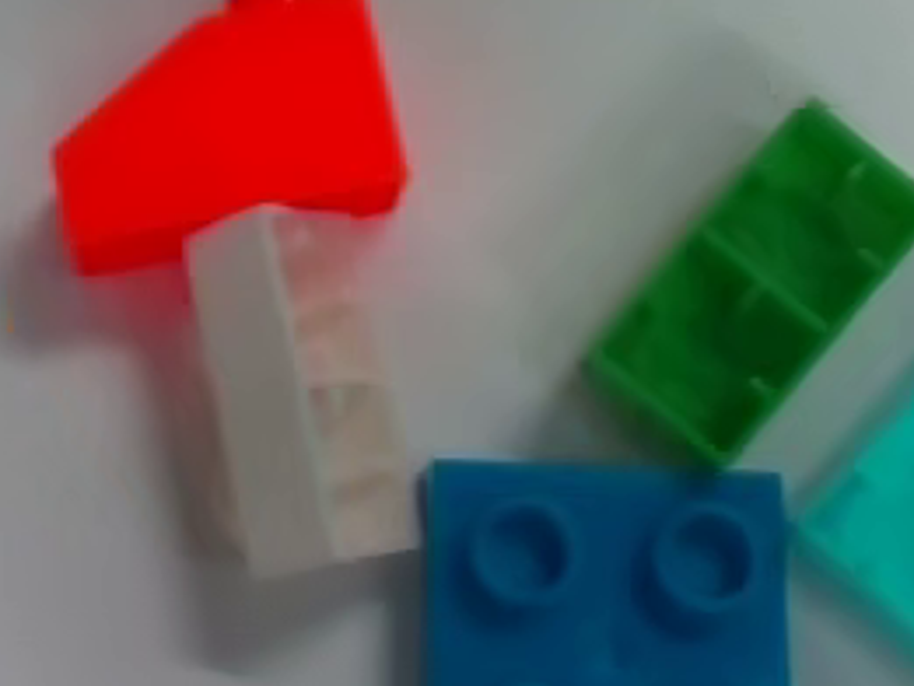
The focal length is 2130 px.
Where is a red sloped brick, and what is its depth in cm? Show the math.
Position in the image: (232, 131)
Edge pixels: (55, 155), (386, 79)
Size in the image = sqrt((386 - 55)**2 + (155 - 79)**2) = 340 px
Real size ~ 3.1 cm
Distance from the camera = focal length * real size / size in the image = 2130 * 3.1 / 340 = 19.4 cm
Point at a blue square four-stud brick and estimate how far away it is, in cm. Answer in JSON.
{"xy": [611, 649], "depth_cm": 18.4}
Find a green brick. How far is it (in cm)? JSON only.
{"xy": [758, 278], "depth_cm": 18.9}
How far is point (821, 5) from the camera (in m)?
0.21
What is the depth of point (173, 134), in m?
0.19
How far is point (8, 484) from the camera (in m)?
0.20
